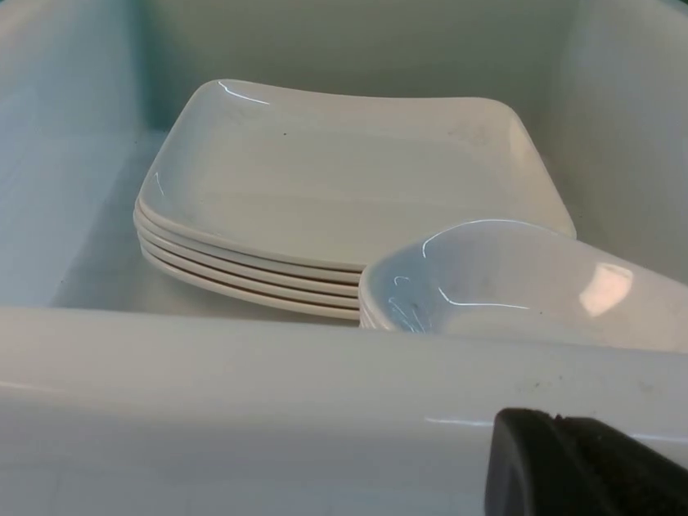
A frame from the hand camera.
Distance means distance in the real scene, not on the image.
direct distance point x=69, y=190–point x=247, y=61 = 218 millimeters
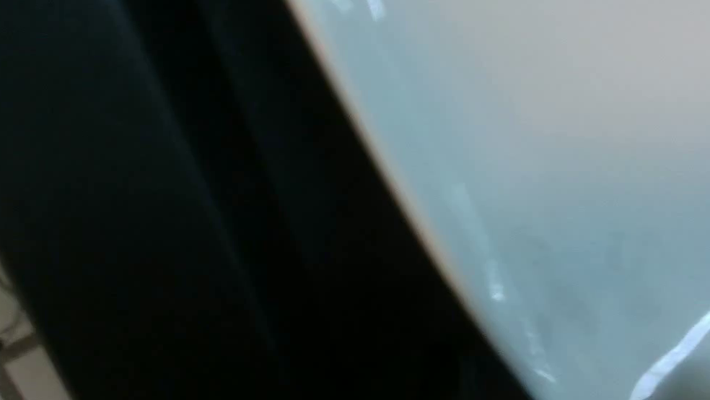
direct distance point x=256, y=333–point x=45, y=222 = 32 millimeters
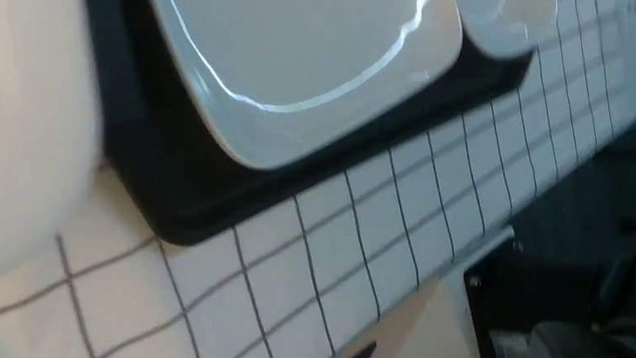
direct distance point x=212, y=131–point x=57, y=353 = 122 millimeters
